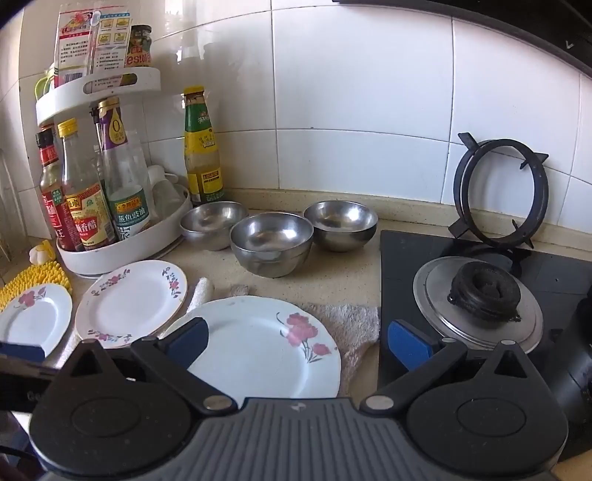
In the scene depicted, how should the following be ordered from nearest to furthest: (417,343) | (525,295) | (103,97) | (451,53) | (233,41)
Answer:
1. (417,343)
2. (103,97)
3. (525,295)
4. (451,53)
5. (233,41)

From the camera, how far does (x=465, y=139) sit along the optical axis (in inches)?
14.88

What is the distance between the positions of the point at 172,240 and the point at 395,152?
419 millimetres

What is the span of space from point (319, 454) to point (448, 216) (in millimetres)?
533

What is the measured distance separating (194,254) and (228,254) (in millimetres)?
58

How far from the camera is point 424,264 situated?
373 millimetres

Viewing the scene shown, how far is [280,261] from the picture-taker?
0.328 m

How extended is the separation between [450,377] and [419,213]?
47.2 centimetres

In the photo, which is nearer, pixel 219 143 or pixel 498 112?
pixel 498 112

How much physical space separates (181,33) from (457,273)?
66.9cm

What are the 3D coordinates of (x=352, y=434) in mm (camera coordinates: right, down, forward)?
(11, 36, 46)

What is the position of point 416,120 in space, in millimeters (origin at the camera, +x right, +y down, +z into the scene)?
(210, -240, 410)

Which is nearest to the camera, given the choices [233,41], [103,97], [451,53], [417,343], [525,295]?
[417,343]

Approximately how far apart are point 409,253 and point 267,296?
0.740 ft

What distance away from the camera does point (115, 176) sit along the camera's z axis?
12.78 inches

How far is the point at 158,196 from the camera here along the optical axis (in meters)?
0.481

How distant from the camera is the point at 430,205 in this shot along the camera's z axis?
0.475m

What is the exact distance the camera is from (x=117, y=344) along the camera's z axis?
0.800ft

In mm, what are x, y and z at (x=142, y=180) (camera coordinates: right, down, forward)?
(-240, -118, 370)

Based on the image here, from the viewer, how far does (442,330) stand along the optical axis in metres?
0.264

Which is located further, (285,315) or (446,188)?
(446,188)

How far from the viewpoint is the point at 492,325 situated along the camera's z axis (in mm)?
253

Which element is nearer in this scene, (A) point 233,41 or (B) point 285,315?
(B) point 285,315
